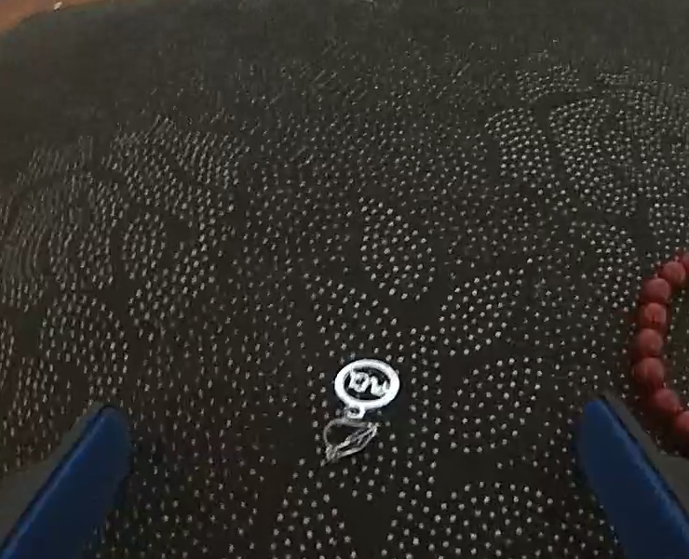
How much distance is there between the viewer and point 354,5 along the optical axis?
0.660 ft

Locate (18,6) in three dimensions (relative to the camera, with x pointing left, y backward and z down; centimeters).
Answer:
(78.2, -108.3, -63.7)

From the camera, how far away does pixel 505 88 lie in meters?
0.171

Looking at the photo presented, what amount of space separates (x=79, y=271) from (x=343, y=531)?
0.304 feet

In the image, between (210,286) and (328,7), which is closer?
(210,286)

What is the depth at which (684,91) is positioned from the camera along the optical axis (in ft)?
0.566

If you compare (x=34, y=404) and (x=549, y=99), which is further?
(x=549, y=99)

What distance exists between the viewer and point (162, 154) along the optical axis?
16.0 centimetres

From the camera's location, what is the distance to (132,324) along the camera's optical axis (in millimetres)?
130

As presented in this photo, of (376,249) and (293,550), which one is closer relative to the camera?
(293,550)

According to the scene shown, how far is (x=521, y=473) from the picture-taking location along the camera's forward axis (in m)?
0.109

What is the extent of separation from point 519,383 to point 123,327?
0.302 ft

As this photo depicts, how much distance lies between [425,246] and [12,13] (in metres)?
1.371

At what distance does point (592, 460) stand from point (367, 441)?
0.150ft

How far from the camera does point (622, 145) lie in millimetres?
157

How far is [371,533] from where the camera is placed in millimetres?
104

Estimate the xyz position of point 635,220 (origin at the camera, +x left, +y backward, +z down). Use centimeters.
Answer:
(-8.0, -14.2, -1.5)

